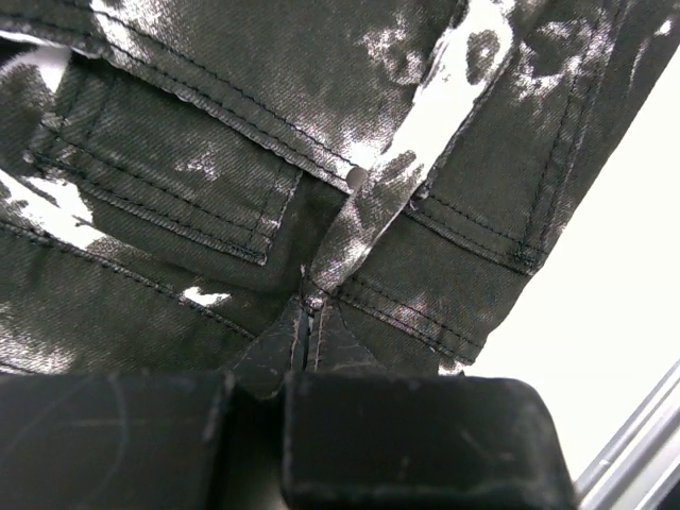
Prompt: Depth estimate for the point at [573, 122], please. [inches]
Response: 6.0in

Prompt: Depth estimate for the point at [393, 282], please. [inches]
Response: 5.9in

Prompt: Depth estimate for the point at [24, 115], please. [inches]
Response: 4.3in

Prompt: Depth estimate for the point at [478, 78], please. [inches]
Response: 5.3in

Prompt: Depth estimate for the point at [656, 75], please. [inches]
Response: 6.0in

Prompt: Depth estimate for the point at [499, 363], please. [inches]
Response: 7.2in

